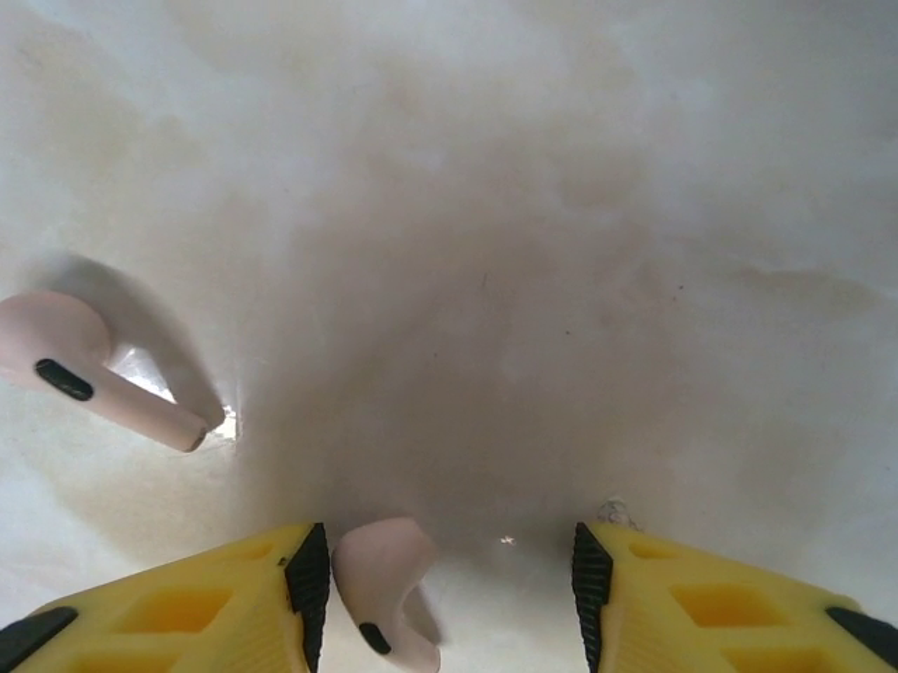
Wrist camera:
Is the target, the pale pink earbud near 54,337, left or right of where the fingers are? left
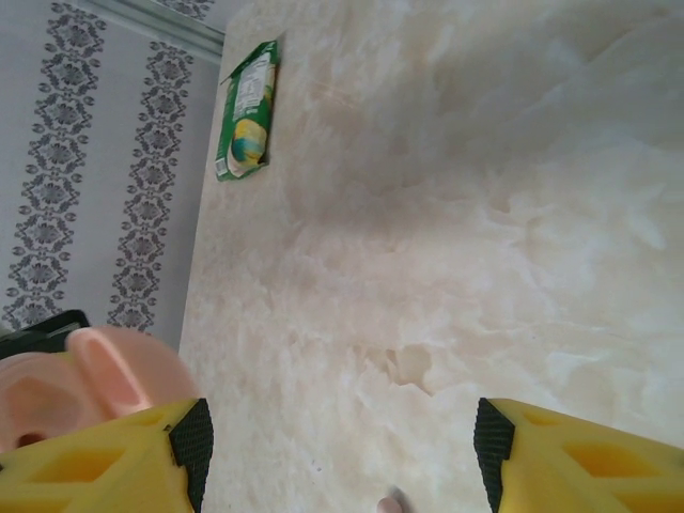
Is the target, the green snack packet near 248,112, left or right of where the fingers are? left
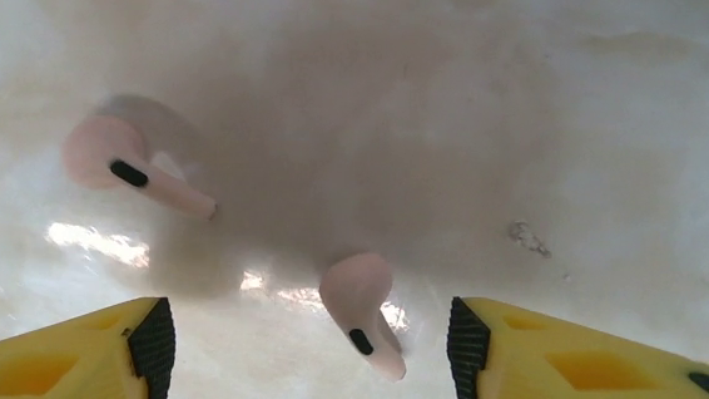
Is the target, the pale pink earbud near 104,152, left or right of where the fingers are? left
